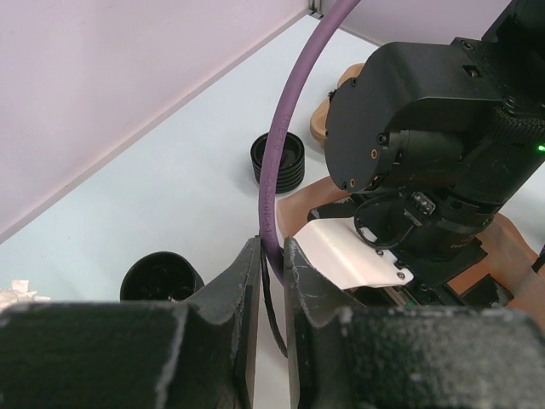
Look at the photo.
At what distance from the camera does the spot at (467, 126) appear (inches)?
6.0 inches
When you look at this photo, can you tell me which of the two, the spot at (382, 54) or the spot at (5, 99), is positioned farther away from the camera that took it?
the spot at (5, 99)
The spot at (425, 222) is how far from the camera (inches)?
8.3 inches
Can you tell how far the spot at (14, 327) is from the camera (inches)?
1.3 inches
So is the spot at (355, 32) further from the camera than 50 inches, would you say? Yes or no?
no
